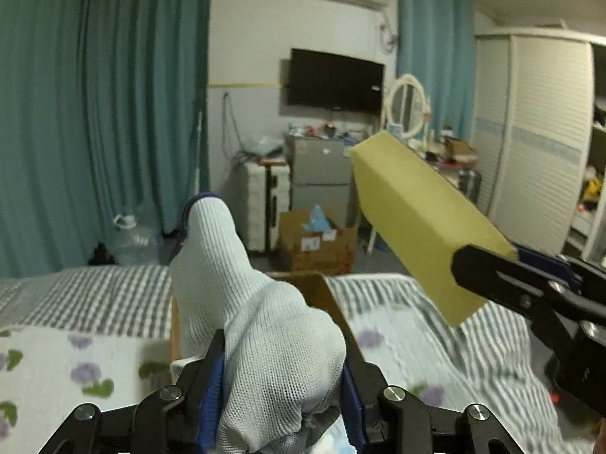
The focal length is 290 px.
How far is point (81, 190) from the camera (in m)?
1.626
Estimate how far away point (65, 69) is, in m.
1.154
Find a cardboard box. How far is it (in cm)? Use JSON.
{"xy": [328, 252], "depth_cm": 168.2}
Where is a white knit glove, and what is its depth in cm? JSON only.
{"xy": [286, 351], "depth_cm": 9.2}
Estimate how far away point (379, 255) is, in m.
2.097
